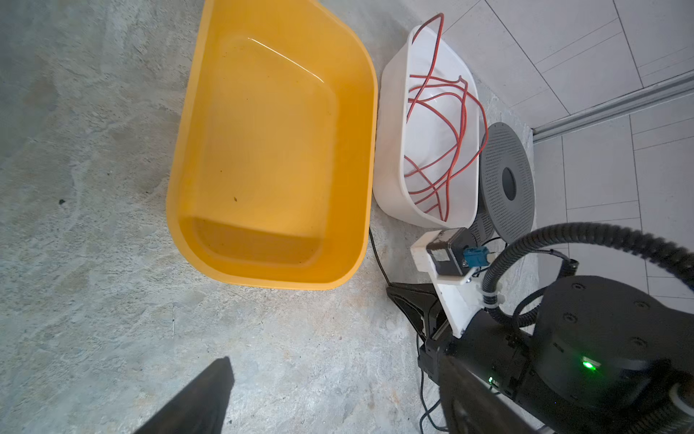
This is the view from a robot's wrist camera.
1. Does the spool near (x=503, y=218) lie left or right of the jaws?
right
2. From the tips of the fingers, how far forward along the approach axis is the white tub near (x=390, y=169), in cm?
22.4
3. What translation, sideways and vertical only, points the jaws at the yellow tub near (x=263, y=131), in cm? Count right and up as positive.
-7.1, 6.1
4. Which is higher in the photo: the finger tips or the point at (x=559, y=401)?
the finger tips
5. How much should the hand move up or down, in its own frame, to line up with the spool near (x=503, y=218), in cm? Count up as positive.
-7.1
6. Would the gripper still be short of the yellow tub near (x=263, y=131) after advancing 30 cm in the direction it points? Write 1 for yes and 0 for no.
0
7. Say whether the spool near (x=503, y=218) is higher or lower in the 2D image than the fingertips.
higher
